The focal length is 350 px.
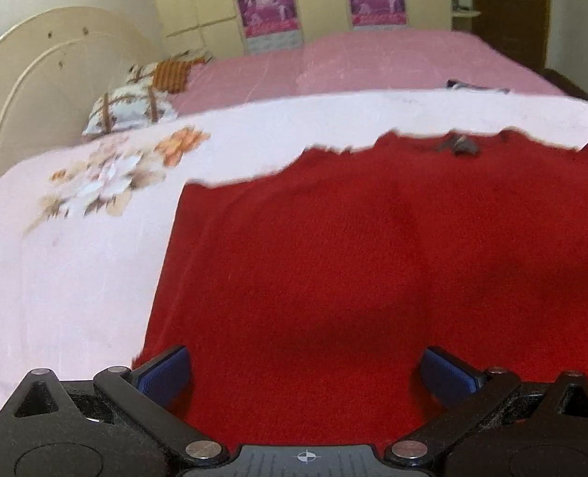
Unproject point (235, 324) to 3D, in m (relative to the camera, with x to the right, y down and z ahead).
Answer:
(-0.030, 0.044, 0.174)

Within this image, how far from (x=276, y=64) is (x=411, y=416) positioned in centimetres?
173.6

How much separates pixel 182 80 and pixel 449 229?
177.3cm

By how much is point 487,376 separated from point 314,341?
85mm

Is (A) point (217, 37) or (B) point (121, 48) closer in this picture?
(B) point (121, 48)

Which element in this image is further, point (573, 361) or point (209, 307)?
point (209, 307)

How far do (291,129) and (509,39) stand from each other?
125.22 inches

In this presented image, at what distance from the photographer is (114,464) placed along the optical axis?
0.162 feet

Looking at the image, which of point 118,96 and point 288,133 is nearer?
point 288,133

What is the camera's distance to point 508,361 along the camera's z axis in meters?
0.131

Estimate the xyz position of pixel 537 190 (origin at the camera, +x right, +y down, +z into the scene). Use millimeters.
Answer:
(171, -38, 205)

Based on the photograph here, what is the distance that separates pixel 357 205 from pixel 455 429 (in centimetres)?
16.8

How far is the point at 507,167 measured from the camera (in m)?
0.232

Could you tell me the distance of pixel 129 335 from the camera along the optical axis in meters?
0.203

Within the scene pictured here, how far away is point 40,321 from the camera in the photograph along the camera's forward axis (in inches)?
8.81

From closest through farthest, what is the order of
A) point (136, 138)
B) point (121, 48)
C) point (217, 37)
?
point (136, 138), point (121, 48), point (217, 37)

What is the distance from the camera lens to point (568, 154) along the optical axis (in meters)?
0.235

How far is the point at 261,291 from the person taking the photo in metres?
0.186

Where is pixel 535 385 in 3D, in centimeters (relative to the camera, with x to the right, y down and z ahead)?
(7.0, 4.1, 7.7)

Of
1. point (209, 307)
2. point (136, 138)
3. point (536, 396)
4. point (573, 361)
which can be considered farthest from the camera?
point (136, 138)

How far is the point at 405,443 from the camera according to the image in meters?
0.061

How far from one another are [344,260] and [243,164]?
0.176 metres

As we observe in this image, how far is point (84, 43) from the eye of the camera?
1.283 m
